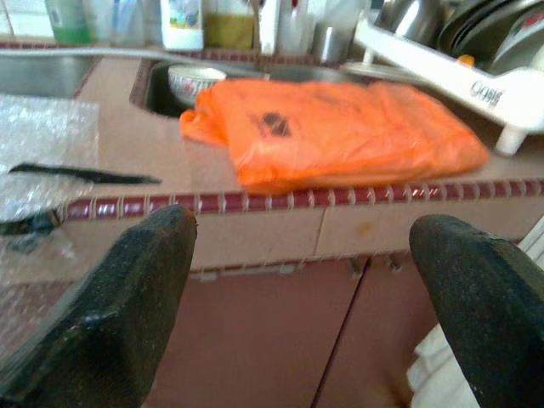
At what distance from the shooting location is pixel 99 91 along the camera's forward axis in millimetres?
458

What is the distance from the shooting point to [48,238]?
24.9 centimetres

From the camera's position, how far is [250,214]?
0.962 feet

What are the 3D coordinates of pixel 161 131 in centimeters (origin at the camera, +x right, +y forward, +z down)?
(-12.2, 37.1, -7.1)

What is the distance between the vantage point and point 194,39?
2.191 ft

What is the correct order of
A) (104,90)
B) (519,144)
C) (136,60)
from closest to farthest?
(519,144) → (104,90) → (136,60)

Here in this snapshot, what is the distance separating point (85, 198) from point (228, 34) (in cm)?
57.6

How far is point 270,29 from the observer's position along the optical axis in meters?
0.695

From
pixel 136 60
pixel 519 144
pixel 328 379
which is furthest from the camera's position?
pixel 328 379

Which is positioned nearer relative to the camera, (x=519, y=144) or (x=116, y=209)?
(x=116, y=209)

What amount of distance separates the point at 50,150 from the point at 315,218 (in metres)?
0.237

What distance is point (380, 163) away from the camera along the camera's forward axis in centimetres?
31.1

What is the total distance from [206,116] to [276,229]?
14.9cm

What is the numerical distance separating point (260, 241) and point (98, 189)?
144 mm

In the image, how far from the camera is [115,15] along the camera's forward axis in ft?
2.019

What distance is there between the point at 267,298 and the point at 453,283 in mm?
387

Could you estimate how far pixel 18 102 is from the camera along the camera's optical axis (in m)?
0.326

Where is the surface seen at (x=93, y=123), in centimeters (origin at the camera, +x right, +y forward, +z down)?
(-17.4, 32.9, -7.1)

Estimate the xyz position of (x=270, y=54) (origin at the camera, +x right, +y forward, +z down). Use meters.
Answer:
(-0.006, 0.727, -0.302)

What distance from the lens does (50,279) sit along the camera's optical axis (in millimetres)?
268

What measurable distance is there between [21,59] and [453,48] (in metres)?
0.748

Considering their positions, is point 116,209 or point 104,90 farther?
point 104,90

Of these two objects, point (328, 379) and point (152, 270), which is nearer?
point (152, 270)
